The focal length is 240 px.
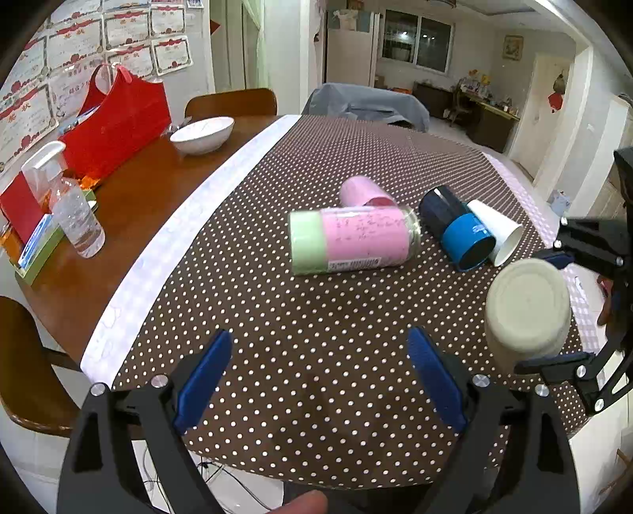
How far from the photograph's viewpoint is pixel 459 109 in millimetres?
3063

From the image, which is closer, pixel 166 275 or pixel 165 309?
pixel 165 309

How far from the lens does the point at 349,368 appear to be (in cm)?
20.1

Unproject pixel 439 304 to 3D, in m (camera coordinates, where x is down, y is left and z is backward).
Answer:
(0.044, -0.137, -0.247)

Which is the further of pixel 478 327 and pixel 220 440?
pixel 478 327

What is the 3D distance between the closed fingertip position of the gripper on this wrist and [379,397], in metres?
0.109

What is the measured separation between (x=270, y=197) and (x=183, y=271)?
17.6 cm

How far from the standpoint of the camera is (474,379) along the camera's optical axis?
0.224 feet

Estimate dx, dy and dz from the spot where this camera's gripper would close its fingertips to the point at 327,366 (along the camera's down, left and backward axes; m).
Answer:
(0.055, -0.009, -0.071)

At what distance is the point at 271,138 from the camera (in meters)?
0.532

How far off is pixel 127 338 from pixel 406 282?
327mm

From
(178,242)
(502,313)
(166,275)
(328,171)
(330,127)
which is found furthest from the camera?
(330,127)

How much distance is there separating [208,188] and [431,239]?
0.370 m

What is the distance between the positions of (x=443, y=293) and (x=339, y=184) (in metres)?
0.247

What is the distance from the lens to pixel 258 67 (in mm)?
1627

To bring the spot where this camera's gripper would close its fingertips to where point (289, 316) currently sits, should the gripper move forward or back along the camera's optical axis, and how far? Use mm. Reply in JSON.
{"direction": "forward", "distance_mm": 104}

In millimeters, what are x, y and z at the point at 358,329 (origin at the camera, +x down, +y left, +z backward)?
(62, -39, -227)

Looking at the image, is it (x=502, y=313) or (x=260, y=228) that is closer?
(x=502, y=313)

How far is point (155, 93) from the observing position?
54.4 centimetres

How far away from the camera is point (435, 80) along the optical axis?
11.010ft

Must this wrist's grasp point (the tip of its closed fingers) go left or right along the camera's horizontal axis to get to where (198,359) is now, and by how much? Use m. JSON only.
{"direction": "left", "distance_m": 0.046}

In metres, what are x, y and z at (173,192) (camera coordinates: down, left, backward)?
(-0.137, 0.272, -0.385)

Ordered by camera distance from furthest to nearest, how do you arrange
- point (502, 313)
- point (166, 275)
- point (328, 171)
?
point (328, 171)
point (166, 275)
point (502, 313)

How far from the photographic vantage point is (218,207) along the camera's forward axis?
0.347m

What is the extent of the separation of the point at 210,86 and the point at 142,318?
155.1 cm

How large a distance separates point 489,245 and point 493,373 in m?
0.156

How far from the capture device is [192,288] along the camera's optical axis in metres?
0.250
